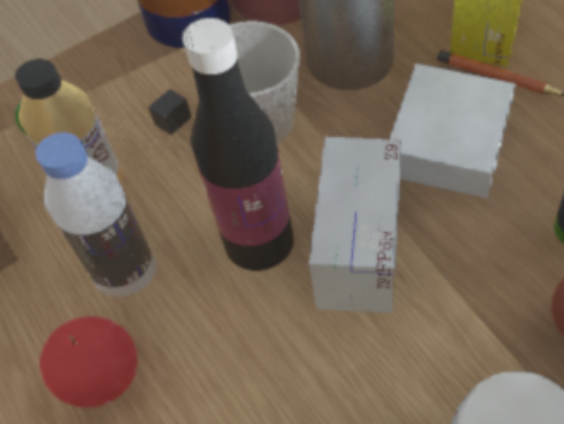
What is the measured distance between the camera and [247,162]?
56.8cm

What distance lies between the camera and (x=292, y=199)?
720mm

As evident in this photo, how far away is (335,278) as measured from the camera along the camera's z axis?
23.96 inches

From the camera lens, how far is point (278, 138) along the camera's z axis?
0.753 m

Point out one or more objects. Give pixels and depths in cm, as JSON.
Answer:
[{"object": "box", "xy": [451, 129], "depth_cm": 70.4}, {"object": "block", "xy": [170, 112], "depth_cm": 75.9}]

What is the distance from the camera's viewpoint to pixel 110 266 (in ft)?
2.115

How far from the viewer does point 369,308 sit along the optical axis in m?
0.641

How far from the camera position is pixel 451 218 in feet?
2.275
